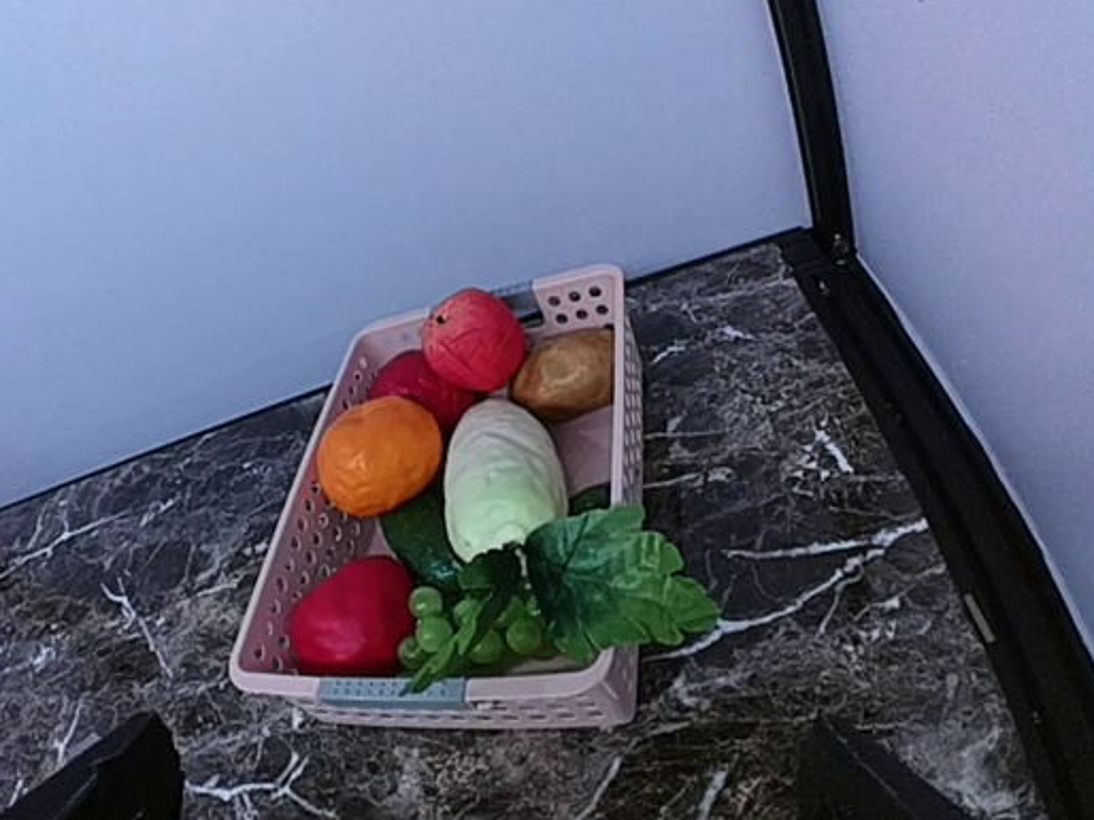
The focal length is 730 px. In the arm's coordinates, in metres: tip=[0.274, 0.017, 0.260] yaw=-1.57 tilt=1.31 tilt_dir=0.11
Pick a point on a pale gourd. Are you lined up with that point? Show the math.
Pale gourd: at (501, 480)
Where the gripper would land if it went straight down: below the picture
Gap right in the picture ≈ -0.057 m
Gap up in the picture ≈ 0.199 m
Picture right, in the arm's axes = (cos(yaw), sin(yaw)) = (cos(-1.57), sin(-1.57)) = (0.001, -1.000)
Picture up, in the arm's axes = (-sin(yaw), cos(yaw)) = (1.000, 0.001)
Move = gap right · picture right + gap up · picture up = -0.057 · (0.001, -1.000) + 0.199 · (1.000, 0.001) = (0.199, 0.057) m
Target = tip + move = (0.274, 0.017) + (0.199, 0.057) = (0.473, 0.074) m
Length of the move = √(0.199² + 0.057²) = 0.207 m
Lined up (within 0.02 m)? 0.207 ≥ 0.02, so no
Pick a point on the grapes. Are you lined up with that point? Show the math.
Grapes: at (467, 631)
Where the gripper would land if it went straight down: below the picture
Gap right in the picture ≈ -0.071 m
Gap up in the picture ≈ 0.116 m
Picture right, in the arm's axes = (cos(yaw), sin(yaw)) = (cos(-1.57), sin(-1.57)) = (0.001, -1.000)
Picture up, in the arm's axes = (-sin(yaw), cos(yaw)) = (1.000, 0.001)
Move = gap right · picture right + gap up · picture up = -0.071 · (0.001, -1.000) + 0.116 · (1.000, 0.001) = (0.116, 0.071) m
Target = tip + move = (0.274, 0.017) + (0.116, 0.071) = (0.390, 0.088) m
Length of the move = √(0.116² + 0.071²) = 0.136 m
Lined up (within 0.02 m)? 0.136 ≥ 0.02, so no
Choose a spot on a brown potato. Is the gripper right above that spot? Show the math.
Brown potato: at (565, 371)
Where the gripper would land if it went straight down: below the picture
Gap right in the picture ≈ -0.030 m
Gap up in the picture ≈ 0.319 m
Picture right, in the arm's axes = (cos(yaw), sin(yaw)) = (cos(-1.57), sin(-1.57)) = (0.001, -1.000)
Picture up, in the arm's axes = (-sin(yaw), cos(yaw)) = (1.000, 0.001)
Move = gap right · picture right + gap up · picture up = -0.030 · (0.001, -1.000) + 0.319 · (1.000, 0.001) = (0.319, 0.030) m
Target = tip + move = (0.274, 0.017) + (0.319, 0.030) = (0.593, 0.047) m
Length of the move = √(0.319² + 0.030²) = 0.320 m
Lined up (within 0.02 m)? 0.320 ≥ 0.02, so no
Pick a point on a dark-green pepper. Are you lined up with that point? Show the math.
Dark-green pepper: at (424, 544)
Where the gripper would land if it went straight down: below the picture
Gap right in the picture ≈ -0.121 m
Gap up in the picture ≈ 0.209 m
Picture right, in the arm's axes = (cos(yaw), sin(yaw)) = (cos(-1.57), sin(-1.57)) = (0.001, -1.000)
Picture up, in the arm's axes = (-sin(yaw), cos(yaw)) = (1.000, 0.001)
Move = gap right · picture right + gap up · picture up = -0.121 · (0.001, -1.000) + 0.209 · (1.000, 0.001) = (0.209, 0.121) m
Target = tip + move = (0.274, 0.017) + (0.209, 0.121) = (0.483, 0.138) m
Length of the move = √(0.209² + 0.121²) = 0.241 m
Lined up (within 0.02 m)? 0.241 ≥ 0.02, so no
